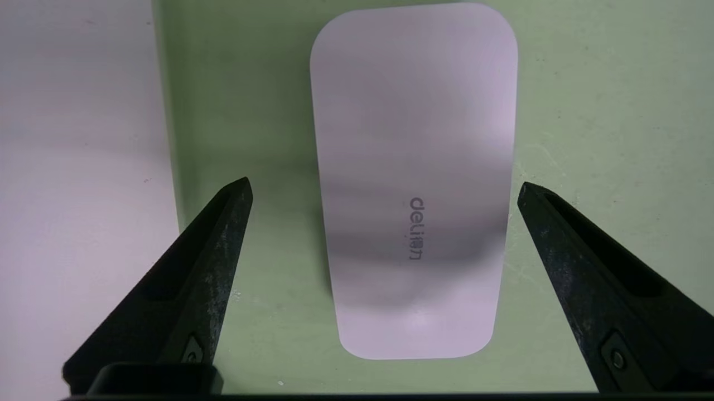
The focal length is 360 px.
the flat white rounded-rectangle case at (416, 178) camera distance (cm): 11.3
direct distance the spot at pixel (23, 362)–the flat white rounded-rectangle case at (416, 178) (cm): 23.0
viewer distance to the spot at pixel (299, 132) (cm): 14.0
